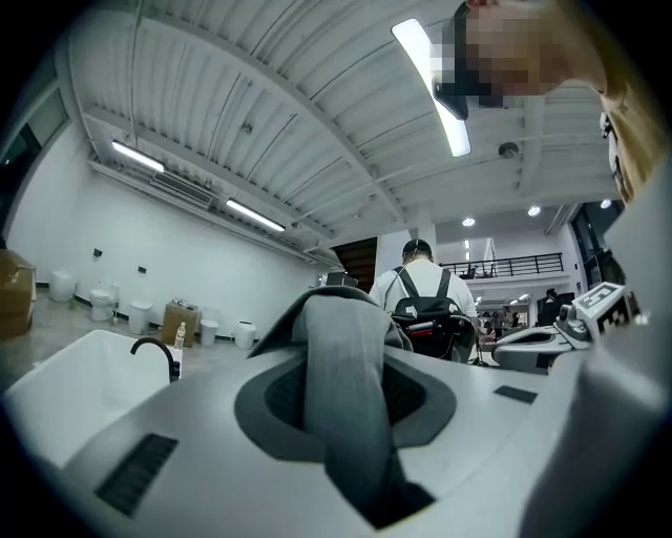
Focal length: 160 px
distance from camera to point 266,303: 3.83m
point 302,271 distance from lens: 4.79m
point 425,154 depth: 1.44m
